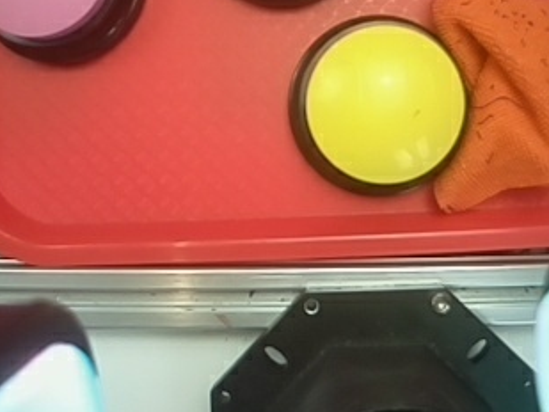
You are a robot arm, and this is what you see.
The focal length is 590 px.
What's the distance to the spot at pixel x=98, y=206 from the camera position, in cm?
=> 30
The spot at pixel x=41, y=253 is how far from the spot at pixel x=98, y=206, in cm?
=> 3
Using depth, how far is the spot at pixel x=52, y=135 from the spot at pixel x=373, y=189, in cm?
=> 16
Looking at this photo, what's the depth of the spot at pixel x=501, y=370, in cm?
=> 27
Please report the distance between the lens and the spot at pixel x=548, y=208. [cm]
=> 28
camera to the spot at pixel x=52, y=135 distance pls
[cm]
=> 30
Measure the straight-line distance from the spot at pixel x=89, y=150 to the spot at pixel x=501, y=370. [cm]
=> 22
